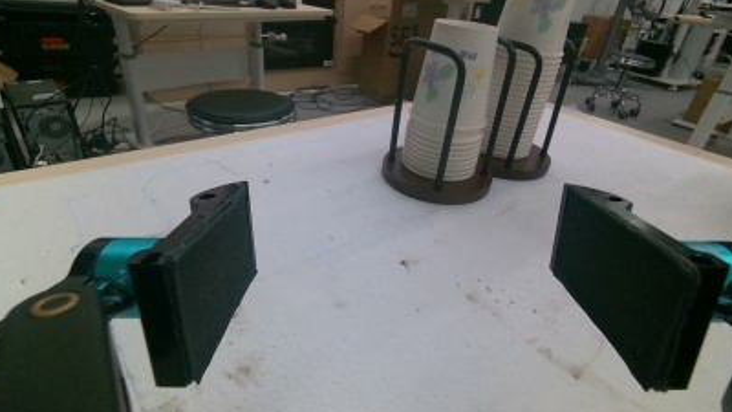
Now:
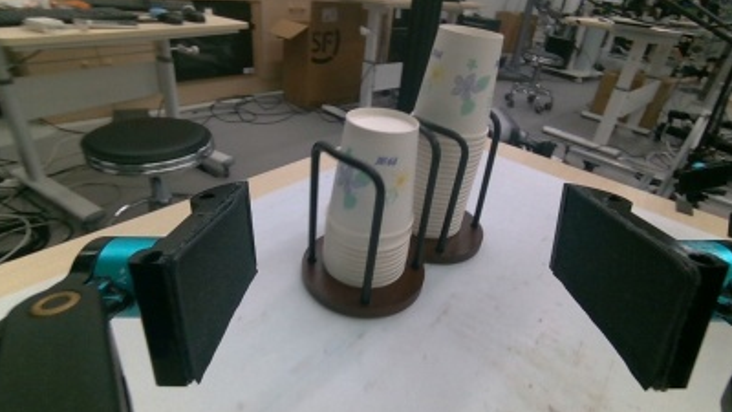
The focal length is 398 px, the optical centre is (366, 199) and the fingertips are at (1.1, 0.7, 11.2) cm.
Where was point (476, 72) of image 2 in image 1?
out of view
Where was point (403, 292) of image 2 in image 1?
[472, 188]
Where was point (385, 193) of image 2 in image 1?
[463, 84]
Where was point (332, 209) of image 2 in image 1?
[415, 106]
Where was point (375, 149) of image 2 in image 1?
[459, 43]
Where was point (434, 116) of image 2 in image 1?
[513, 33]
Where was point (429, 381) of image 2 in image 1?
[491, 246]
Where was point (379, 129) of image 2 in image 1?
[464, 26]
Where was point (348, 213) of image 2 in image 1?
[429, 106]
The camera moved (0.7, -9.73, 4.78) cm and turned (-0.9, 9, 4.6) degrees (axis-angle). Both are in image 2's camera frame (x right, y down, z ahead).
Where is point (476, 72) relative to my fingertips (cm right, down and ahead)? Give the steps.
In image 1: out of view, so can't triangulate
Estimated depth ~ 31.3 cm
Right of the camera = (x - centre x) * depth / focal length = (476 - 366) * 31.3 / 398 = 8.7 cm
Down from the camera = (y - centre y) * depth / focal length = (72 - 199) * 31.3 / 398 = -10.0 cm
From the fingertips = (right, down, depth) - fingertips = (8.7, -10.0, 31.3) - (1.1, 0.7, 11.2) = (7.6, -10.7, 20.1) cm
If I closed now, would that point be between the fingertips? no
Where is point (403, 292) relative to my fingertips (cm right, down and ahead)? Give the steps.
In image 1: (472, 188)
Lens distortion: small
Corrected for the turn = (472, 188) rotated by (0.9, -9, -4.6) degrees = (406, 176)
Disparity in y = 176 - 292 = -116 px
Pixels from centre = 176 - 199 = -23 px
Depth = (focal length * move down - pixels from centre * move ahead) / disparity = (398 * (-9.73) - (-23) * 4.78) / (-116) = (-3872.54 - (-109.94)) / (-116) = -3762.6 / (-116) = 32.4 cm
Right of the camera = (x - centre x) * depth / focal length = (403 - 366) * 32.4 / 398 = 3.0 cm
Down from the camera = (y - centre y) * depth / focal length = (292 - 199) * 32.4 / 398 = 7.6 cm
From the fingertips = (right, down, depth) - fingertips = (3.0, 7.6, 32.4) - (1.1, 0.7, 11.2) = (1.9, 6.9, 21.2) cm
If I closed now, would that point be between the fingertips? no
